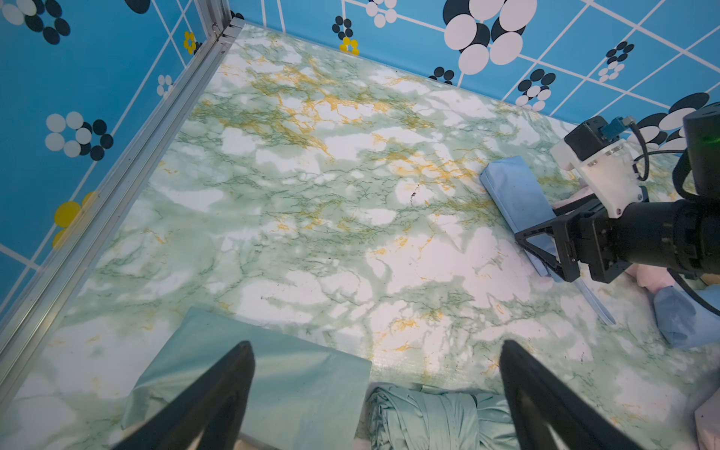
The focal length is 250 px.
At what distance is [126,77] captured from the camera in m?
0.329

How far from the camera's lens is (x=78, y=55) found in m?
0.271

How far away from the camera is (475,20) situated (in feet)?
1.452

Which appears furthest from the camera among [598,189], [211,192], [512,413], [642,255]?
[211,192]

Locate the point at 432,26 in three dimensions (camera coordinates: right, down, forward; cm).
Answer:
(10.9, -31.4, 45.7)

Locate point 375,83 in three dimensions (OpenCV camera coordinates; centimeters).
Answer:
(0.7, -21.6, 45.4)

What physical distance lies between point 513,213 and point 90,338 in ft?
1.590

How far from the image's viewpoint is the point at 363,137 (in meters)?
0.394

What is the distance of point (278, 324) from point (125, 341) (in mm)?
130

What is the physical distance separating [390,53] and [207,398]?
0.555m

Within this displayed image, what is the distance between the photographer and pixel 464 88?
54.0 cm

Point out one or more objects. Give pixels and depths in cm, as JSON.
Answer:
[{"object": "mint sleeve", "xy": [308, 386], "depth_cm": 20.9}, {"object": "mint umbrella", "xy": [425, 421], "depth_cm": 21.9}, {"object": "aluminium rail", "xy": [98, 203], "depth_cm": 30.8}]

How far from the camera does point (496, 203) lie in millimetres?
383

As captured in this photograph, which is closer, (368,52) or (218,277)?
(218,277)

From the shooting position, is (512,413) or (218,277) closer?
(512,413)

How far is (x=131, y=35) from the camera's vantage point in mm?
325

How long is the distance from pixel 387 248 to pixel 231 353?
0.248 meters

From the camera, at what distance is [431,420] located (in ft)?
0.725
